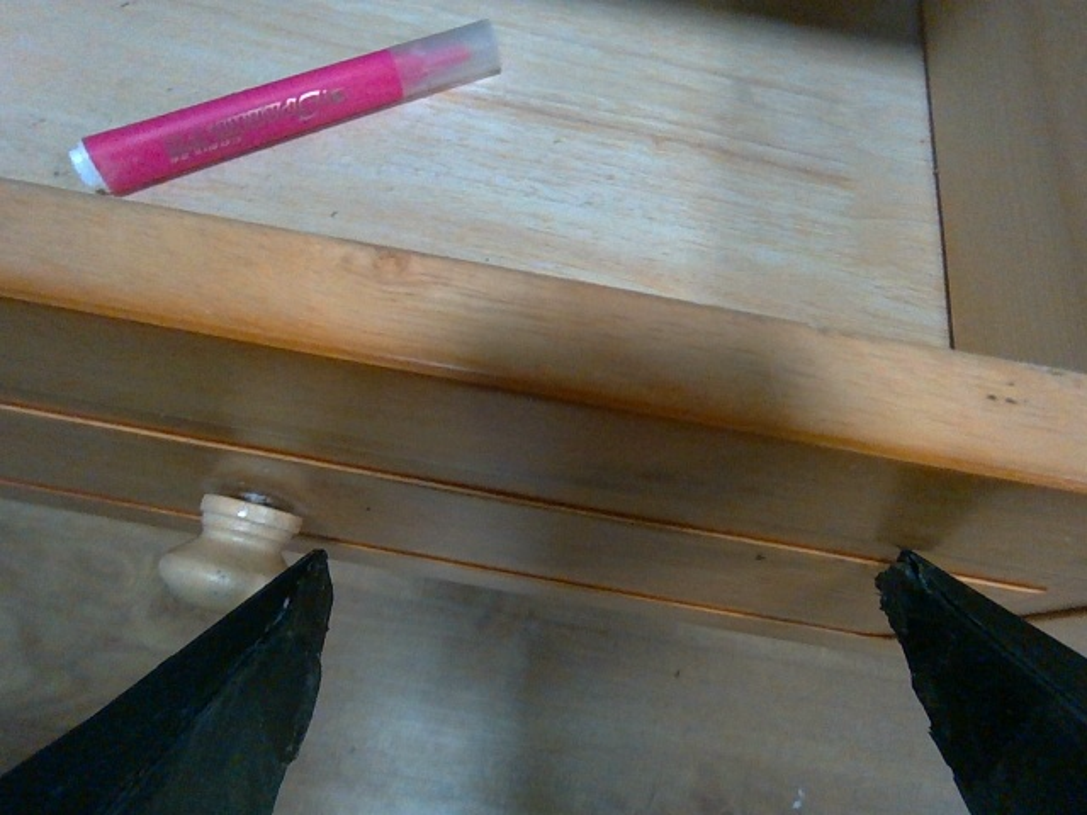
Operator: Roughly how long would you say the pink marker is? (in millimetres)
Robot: 120
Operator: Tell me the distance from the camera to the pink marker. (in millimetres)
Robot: 172
